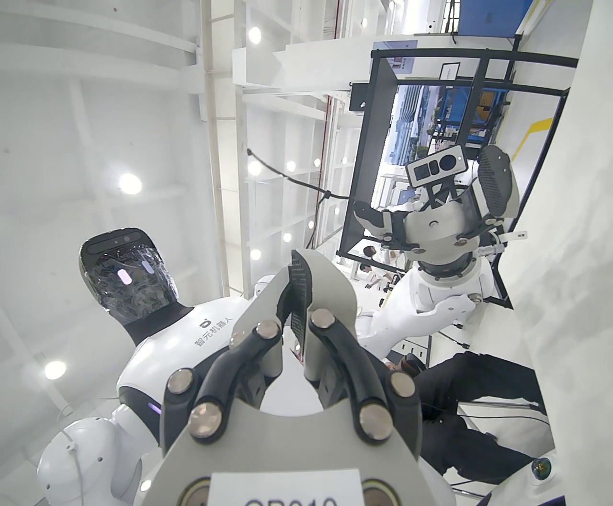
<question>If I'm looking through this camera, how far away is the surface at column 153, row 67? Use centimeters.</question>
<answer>It's about 242.0 cm away.</answer>
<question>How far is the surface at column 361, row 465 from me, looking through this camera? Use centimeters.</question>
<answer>Roughly 5.2 cm from the viewpoint.</answer>
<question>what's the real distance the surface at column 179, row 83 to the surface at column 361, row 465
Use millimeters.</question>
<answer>approx 3717 mm</answer>
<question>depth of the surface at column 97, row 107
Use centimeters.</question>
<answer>The depth is 215.1 cm.</answer>
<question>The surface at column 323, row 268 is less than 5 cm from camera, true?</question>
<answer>no</answer>
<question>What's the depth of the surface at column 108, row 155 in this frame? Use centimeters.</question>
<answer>Somewhere near 236.2 cm.</answer>
